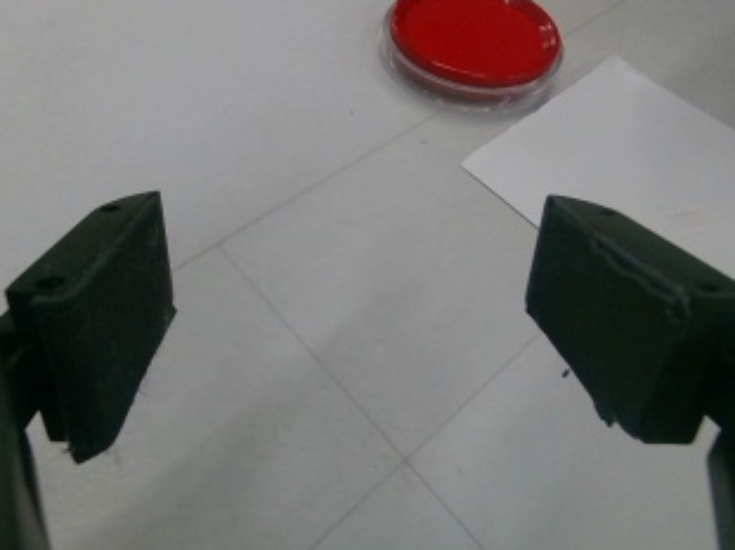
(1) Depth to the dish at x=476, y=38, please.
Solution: ~9.2 inches.
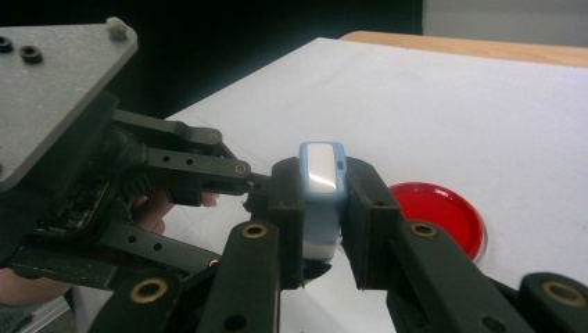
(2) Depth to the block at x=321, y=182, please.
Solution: ~3.5 inches.
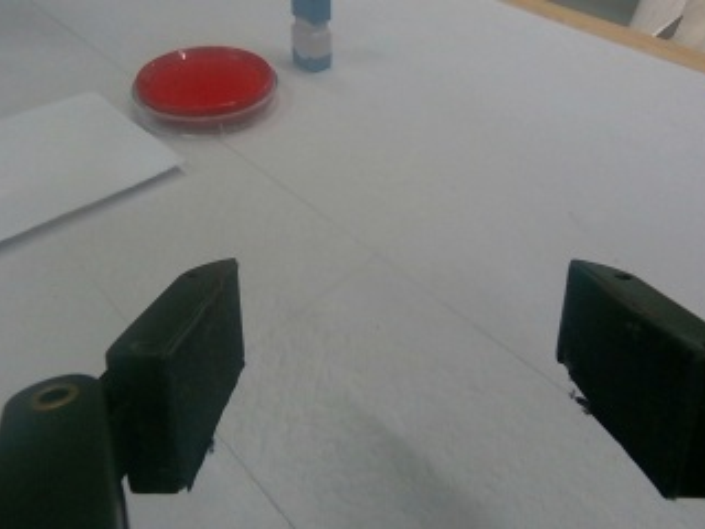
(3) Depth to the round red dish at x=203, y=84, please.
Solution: ~10.7 inches.
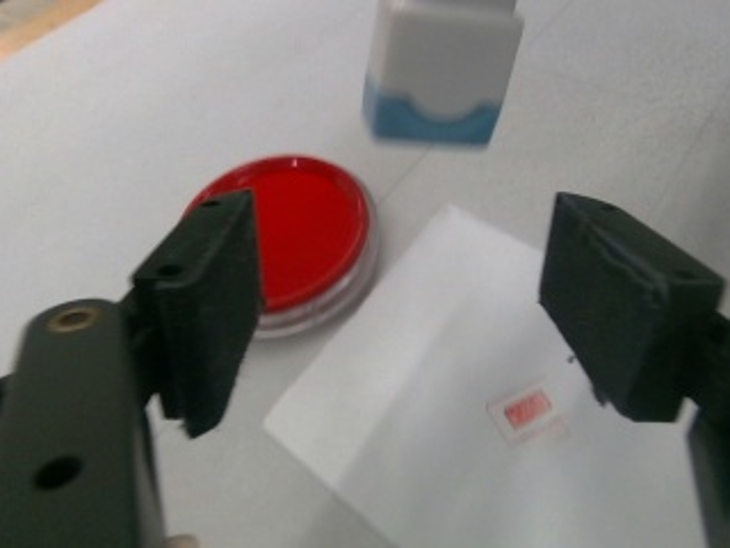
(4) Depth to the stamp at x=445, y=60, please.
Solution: ~3.5 inches.
